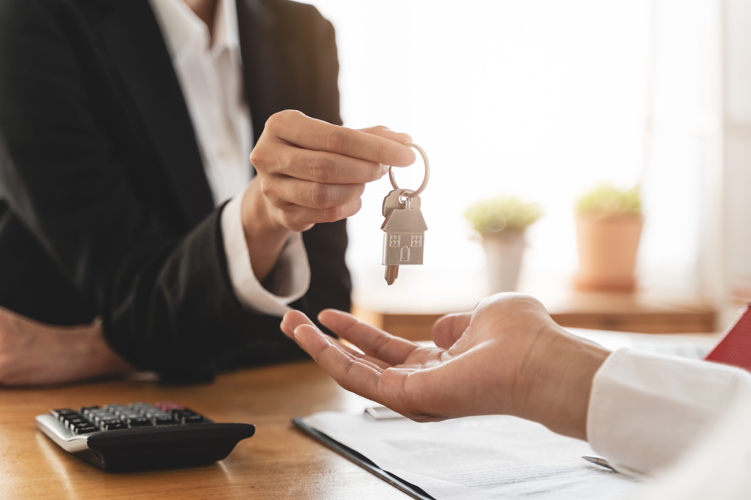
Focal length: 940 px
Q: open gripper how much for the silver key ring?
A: 3.5 centimetres
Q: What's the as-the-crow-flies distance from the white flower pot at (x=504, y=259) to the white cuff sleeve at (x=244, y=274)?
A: 71.6 centimetres
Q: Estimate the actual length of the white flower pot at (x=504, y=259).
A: 9.2 centimetres
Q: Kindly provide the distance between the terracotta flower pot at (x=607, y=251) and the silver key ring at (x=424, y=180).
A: 117.1 centimetres
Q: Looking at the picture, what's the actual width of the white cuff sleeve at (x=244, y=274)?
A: 10.0 centimetres
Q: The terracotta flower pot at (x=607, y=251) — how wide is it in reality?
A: 10.6 centimetres
